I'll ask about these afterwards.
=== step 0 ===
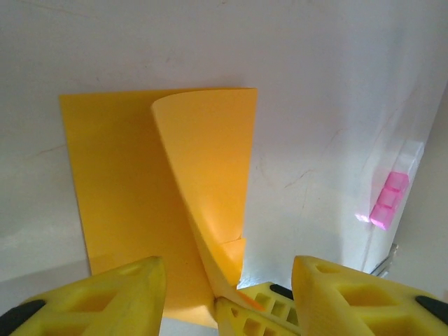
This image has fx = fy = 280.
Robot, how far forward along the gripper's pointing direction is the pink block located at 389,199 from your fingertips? 0.277 metres.
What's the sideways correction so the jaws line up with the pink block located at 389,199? 0.241 metres right.
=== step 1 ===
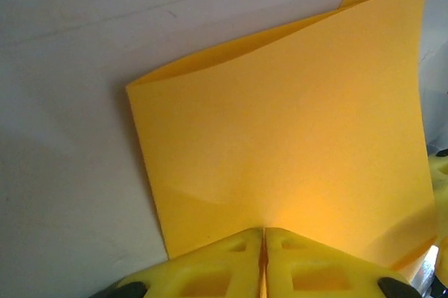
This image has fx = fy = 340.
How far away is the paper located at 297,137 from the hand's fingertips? 0.032 metres.
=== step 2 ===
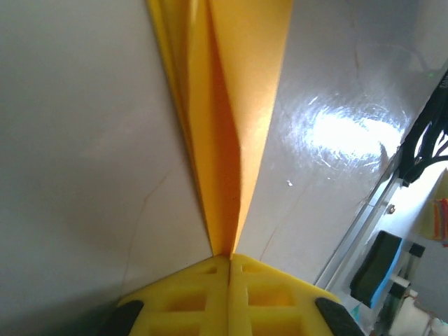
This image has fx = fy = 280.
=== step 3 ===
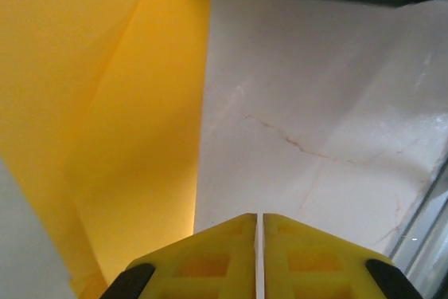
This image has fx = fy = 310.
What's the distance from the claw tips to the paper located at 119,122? 0.057 metres.
